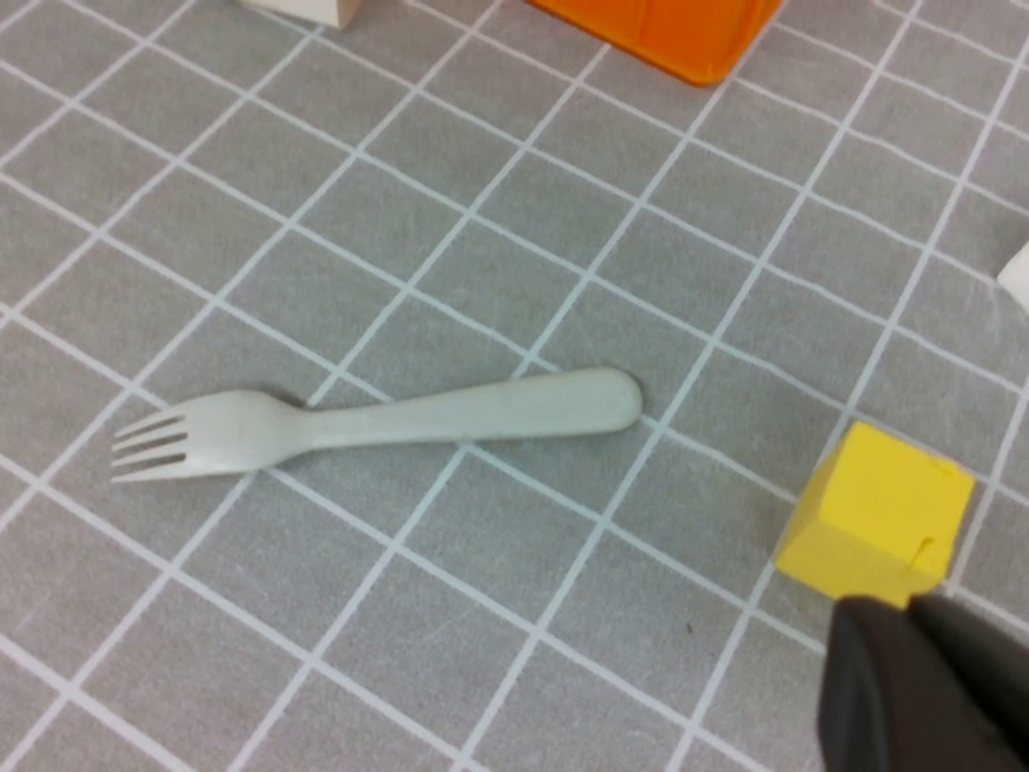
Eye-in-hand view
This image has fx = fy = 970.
If a scanner read the photo column by column starting from the right, which would it reach first: the handle or the yellow cube at pixel (877, 515)?
The yellow cube

Would pulling the yellow cube at pixel (877, 515) toward the handle mean dragging it to the left in the image?
Yes

